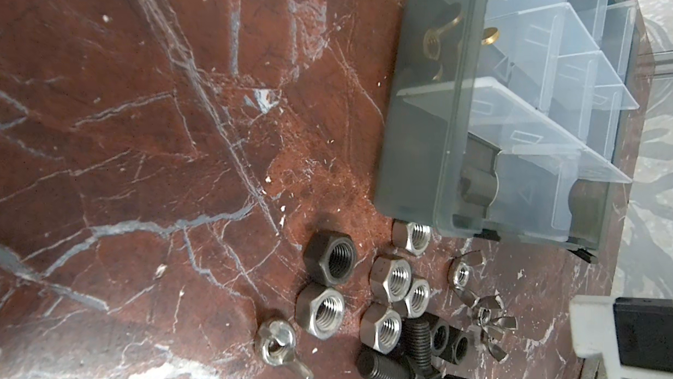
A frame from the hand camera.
1. Please state how far the dark hex nut located at [329, 256] has to travel left/right, up/down and forward/back, in directions relative to the camera, to get to the shiny silver hex nut located at [381, 320].
32mm to the right, 38mm down and 24mm forward.
2. Can you tell me if the dark hex nut located at [329, 256] is too wide for a gripper that opens to 12mm? Write 1 for yes and 0 for no.
1
